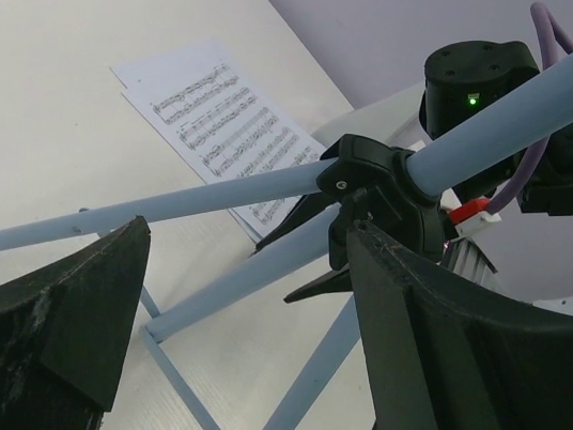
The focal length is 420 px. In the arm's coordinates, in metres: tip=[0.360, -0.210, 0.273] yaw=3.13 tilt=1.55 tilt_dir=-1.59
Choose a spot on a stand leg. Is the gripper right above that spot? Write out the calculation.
Stand leg: pixel (304, 245)
Spot straight below the gripper: (62, 376)
Offset right in the image ≈ 0.055 m
Offset up in the image ≈ 0.027 m
Image right, in the arm's axes = (cos(yaw), sin(yaw)) = (cos(3.13), sin(3.13)) = (-1.000, 0.012)
Image up, in the arm's axes = (-sin(yaw), cos(yaw)) = (-0.012, -1.000)
Move = offset right * image right + offset up * image up = 0.055 * (-1.000, 0.012) + 0.027 * (-0.012, -1.000) = (-0.055, -0.026) m
New position = tip + move = (0.360, -0.210) + (-0.055, -0.026) = (0.305, -0.236) m
Distance to move = sqrt((-0.055)^2 + (-0.026)^2) = 0.061 m
Lined up (within 0.02 m)? 0.061 >= 0.02, so no
